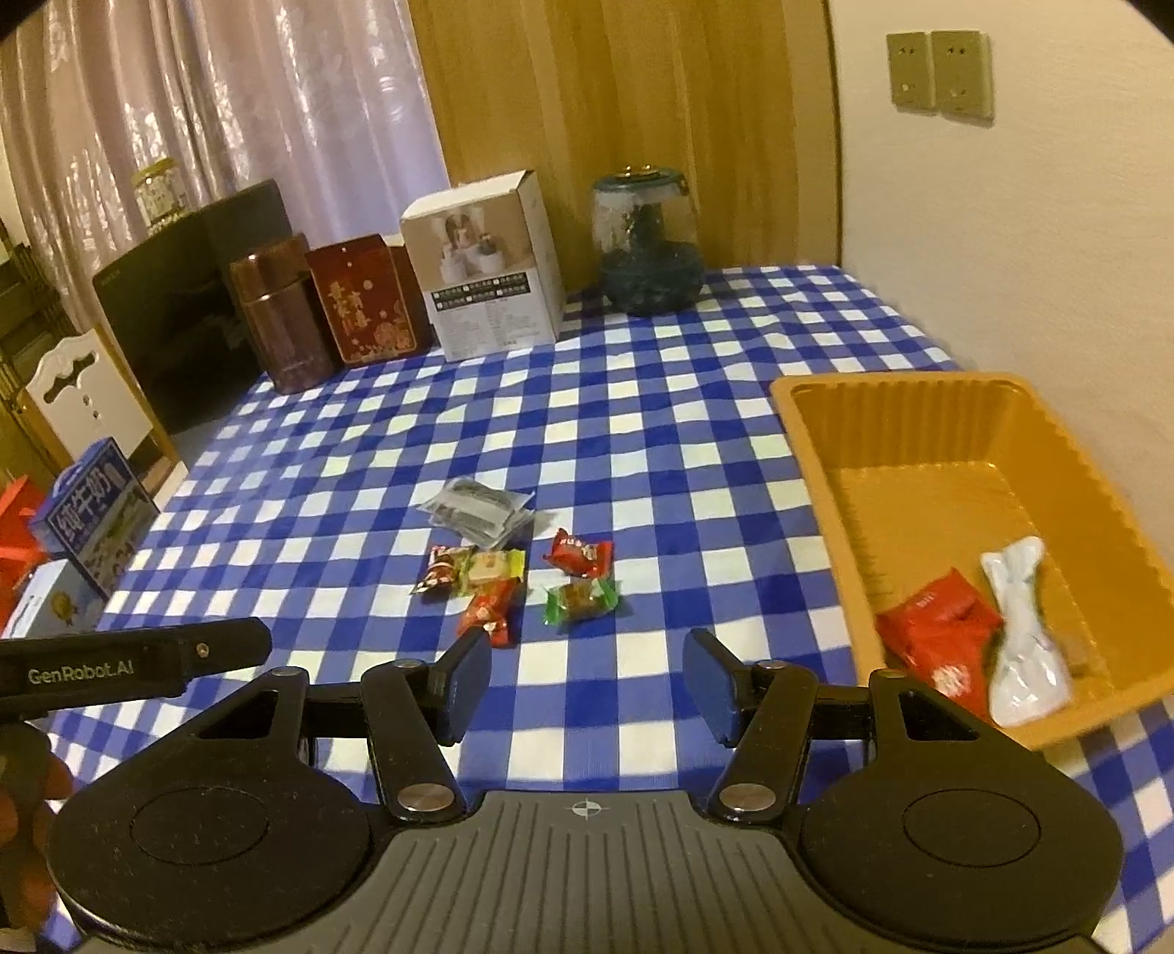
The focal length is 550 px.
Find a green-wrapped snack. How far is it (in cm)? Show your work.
Position in the image: (585, 597)
Edges: (546, 607), (616, 591)
Apparent size = sqrt((616 - 546)^2 + (607 - 591)^2) = 72 px
Actual size: about 4.1 cm
Depth = focal length * actual size / apparent size = 550 * 4.1 / 72 = 31.3 cm
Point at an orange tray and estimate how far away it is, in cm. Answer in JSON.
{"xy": [927, 472], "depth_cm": 35.4}
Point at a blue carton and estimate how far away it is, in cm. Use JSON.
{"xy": [116, 521], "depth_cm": 74.1}
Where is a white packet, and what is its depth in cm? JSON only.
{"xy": [1029, 684], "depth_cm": 20.0}
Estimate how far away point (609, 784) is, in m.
0.241
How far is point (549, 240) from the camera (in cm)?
63.3
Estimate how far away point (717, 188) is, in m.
0.616
